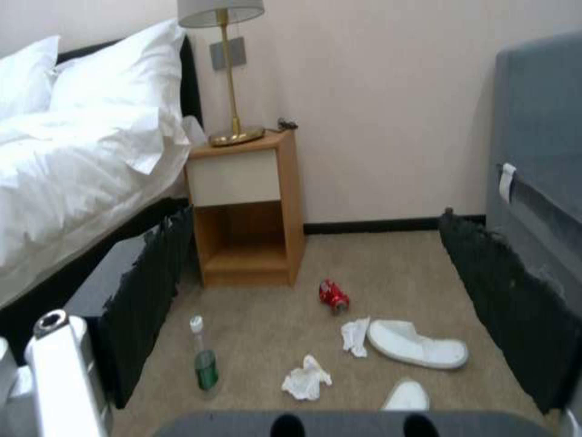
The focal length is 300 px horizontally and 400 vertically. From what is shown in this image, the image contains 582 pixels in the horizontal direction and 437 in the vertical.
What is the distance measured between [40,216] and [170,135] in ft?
1.398

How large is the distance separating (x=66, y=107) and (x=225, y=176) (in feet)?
2.715

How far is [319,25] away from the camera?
1.283 meters

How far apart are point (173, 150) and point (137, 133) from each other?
0.122 meters

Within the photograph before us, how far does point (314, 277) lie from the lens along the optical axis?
121.7cm

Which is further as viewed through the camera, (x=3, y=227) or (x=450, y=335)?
(x=450, y=335)

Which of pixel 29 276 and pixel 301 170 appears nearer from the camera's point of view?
pixel 29 276

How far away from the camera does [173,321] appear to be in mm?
1105

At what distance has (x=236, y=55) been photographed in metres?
1.387

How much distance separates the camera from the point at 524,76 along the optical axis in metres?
1.039

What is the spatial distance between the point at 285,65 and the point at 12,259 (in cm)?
110.5

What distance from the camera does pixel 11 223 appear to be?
0.598m

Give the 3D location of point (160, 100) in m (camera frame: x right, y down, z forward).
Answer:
(-0.553, -0.374, 1.238)

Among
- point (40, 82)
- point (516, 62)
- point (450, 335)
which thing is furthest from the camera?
point (40, 82)

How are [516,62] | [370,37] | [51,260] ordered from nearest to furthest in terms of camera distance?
[51,260], [516,62], [370,37]

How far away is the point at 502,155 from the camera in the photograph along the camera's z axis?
1.114 meters

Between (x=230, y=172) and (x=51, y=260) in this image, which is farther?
(x=230, y=172)

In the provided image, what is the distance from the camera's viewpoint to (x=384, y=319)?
0.962m

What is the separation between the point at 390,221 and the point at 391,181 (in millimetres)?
150

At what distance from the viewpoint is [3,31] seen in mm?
1649

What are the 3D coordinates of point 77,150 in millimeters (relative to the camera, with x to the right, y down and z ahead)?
(-578, -139, 791)

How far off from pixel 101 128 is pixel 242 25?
0.749 metres

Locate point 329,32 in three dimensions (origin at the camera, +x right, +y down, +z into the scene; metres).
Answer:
(0.166, -0.610, 1.281)
